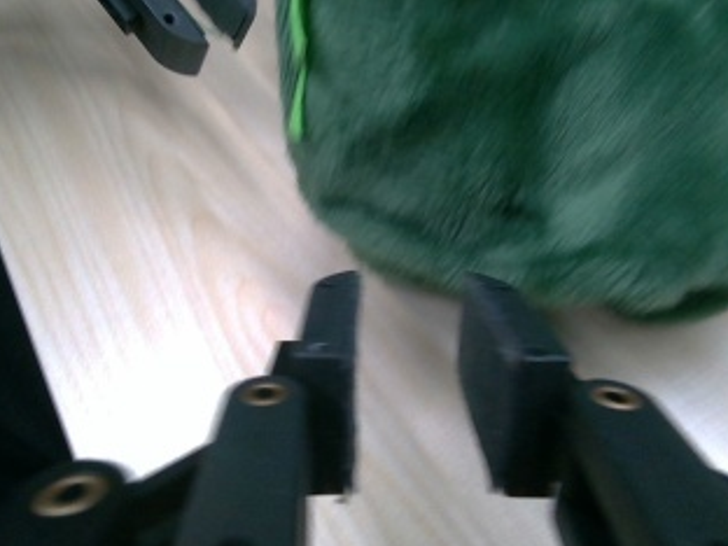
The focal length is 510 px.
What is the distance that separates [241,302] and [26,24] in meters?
0.238

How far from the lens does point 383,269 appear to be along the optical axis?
0.165m

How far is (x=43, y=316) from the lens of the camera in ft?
0.580

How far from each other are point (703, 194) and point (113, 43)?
0.271 metres

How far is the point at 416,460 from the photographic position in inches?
5.42

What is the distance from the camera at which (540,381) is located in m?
0.071

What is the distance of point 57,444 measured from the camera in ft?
0.842

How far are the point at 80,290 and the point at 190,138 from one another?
77mm

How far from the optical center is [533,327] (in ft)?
0.258

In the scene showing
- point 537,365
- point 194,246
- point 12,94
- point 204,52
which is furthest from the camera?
point 12,94

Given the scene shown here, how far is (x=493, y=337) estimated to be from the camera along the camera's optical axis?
0.079m

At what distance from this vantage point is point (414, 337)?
15.7 centimetres

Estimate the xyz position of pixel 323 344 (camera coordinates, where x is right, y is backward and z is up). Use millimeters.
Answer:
(-6, -74, -10)

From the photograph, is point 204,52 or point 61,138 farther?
point 61,138

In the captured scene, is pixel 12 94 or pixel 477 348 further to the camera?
pixel 12 94

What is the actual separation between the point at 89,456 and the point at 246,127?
0.448 ft

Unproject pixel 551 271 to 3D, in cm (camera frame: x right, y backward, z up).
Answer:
(4.7, -12.9, 0.0)
